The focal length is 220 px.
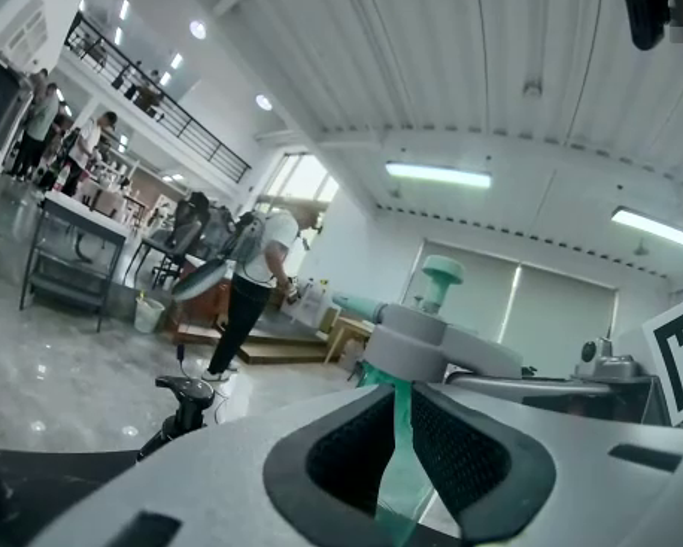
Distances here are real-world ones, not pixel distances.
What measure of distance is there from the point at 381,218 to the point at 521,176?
267.4 centimetres

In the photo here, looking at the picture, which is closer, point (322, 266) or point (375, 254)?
point (375, 254)

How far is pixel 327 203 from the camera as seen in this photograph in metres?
5.240

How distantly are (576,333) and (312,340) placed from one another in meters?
4.079

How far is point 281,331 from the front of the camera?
3182mm

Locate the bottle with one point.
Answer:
[440,280]

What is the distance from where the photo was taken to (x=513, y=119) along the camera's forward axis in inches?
51.26

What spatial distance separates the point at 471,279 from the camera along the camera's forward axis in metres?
3.216

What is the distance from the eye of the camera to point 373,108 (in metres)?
2.043

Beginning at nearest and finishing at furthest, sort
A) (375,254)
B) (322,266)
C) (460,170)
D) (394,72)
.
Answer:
(394,72) < (460,170) < (375,254) < (322,266)

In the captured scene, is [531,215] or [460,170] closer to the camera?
[460,170]

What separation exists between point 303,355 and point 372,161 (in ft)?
9.263

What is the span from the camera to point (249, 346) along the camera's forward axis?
2.469 meters

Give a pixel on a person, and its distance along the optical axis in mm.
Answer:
(248,292), 1607 mm

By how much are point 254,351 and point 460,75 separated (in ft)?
10.554

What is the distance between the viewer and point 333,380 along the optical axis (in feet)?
8.838

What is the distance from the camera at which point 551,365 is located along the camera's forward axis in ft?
7.429

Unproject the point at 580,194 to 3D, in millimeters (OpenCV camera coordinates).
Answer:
(2433, -863, 1438)

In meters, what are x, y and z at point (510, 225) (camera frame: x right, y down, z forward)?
(2.495, -0.739, 2.712)
